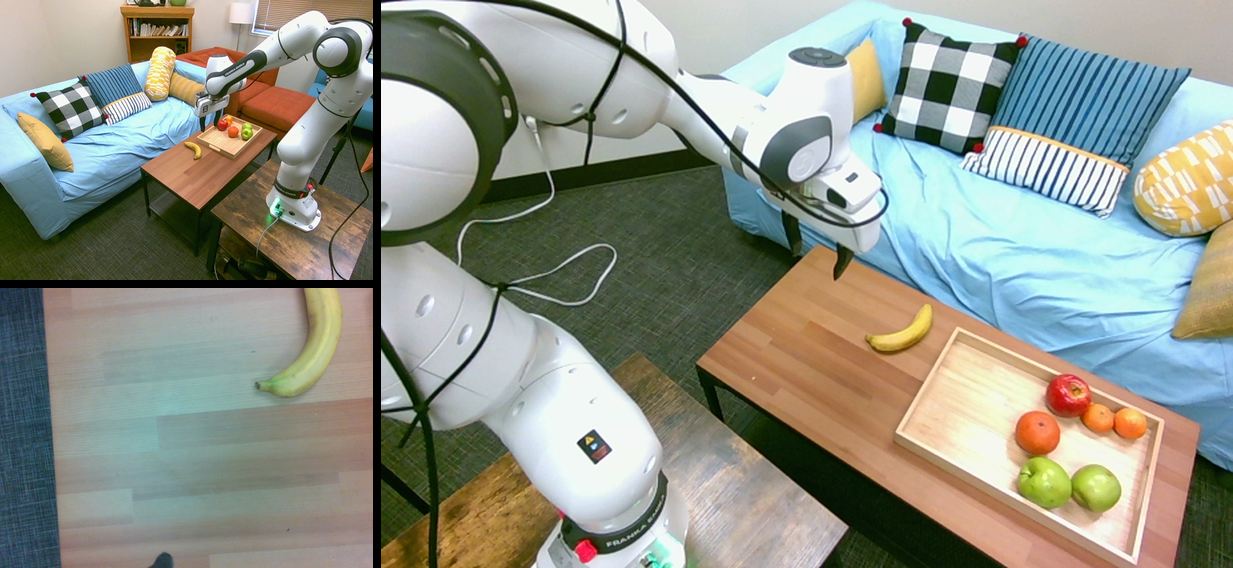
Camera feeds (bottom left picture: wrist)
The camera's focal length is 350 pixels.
In this image, the depth of the banana near 312,352 is roughly 39.9 cm.
Going straight from point 150,514 to point 246,472 covers 12.3 cm.
Going straight from the banana near 312,352 to point 336,475 covers 14.2 cm.
Point 292,533 lies at roughly 40.9 cm from the camera.
